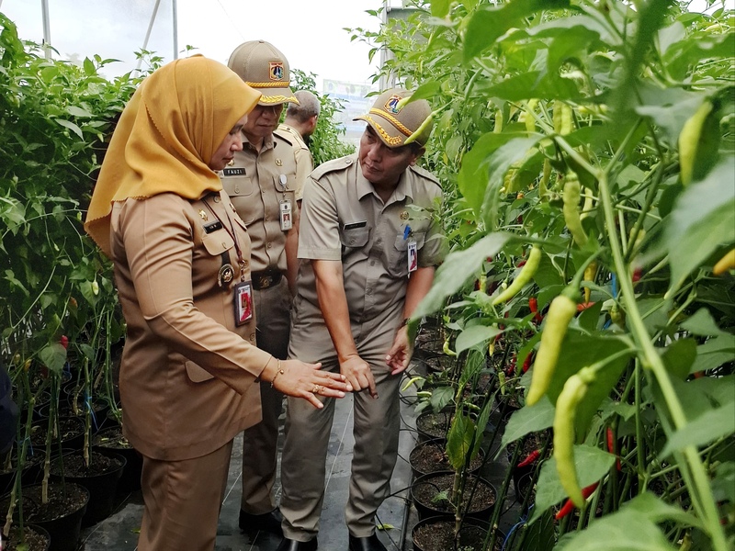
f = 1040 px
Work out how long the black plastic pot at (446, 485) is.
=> About 0.29 m.
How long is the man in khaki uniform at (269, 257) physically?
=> About 1.69 m.
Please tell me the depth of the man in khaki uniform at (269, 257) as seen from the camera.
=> About 3.56 m.
